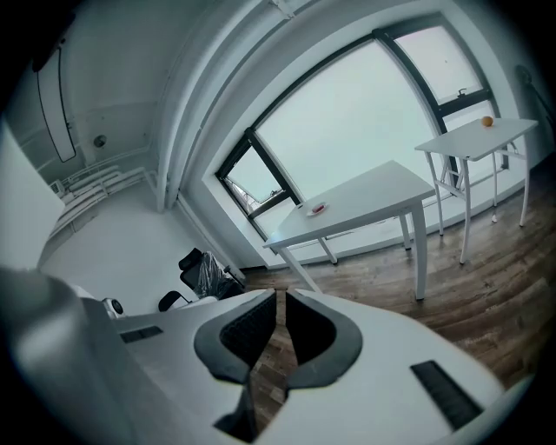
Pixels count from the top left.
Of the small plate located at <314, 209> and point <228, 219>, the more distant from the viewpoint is point <228, 219>.
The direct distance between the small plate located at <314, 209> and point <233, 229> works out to 5.2 feet.
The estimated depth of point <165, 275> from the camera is 5.9 feet.
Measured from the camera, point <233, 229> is 6.8 feet away.
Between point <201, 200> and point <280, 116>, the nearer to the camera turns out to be point <280, 116>.
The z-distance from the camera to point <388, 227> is 3.7 feet.
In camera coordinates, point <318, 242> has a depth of 5.8 feet.
